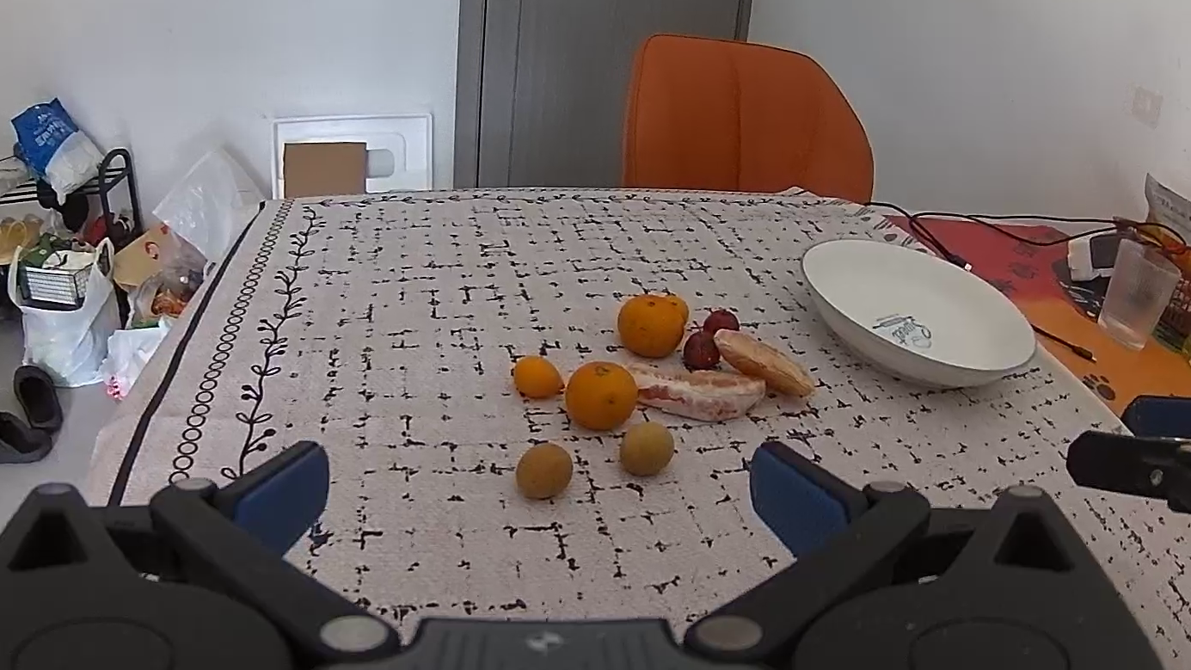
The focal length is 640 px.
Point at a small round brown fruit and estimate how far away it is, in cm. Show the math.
Position in the image: (547, 467)
Edge pixels: (516, 471), (572, 471)
Apparent span = 572 − 516 = 56 px
True span ≈ 2.6 cm
Depth = focal length × true span ÷ apparent span = 640 × 2.6 ÷ 56 = 29.7 cm
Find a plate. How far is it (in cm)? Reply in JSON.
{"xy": [919, 316], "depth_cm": 47.6}
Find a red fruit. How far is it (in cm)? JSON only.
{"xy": [700, 351], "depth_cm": 39.7}
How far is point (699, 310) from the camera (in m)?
0.462
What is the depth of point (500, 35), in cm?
170.7
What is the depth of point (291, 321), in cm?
41.1
